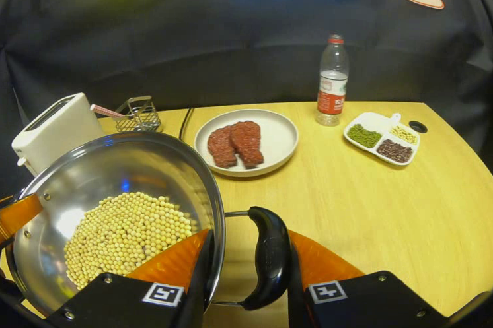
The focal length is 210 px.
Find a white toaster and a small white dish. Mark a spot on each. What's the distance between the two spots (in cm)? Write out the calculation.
White toaster: at (65, 126), depth ≈ 30.6 cm
Small white dish: at (279, 131), depth ≈ 43.7 cm
Difference across the image ≈ 42.5 cm
Depth difference = 43.7 - 30.6 = 13.1 cm
Distance = √(difference across the image² + depth difference²) = √(42.5² + 13.1²) = 44.5 cm
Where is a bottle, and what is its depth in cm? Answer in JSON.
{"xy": [335, 59], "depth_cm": 35.9}
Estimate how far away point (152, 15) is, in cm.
40.3
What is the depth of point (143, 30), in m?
0.43
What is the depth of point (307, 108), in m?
0.52
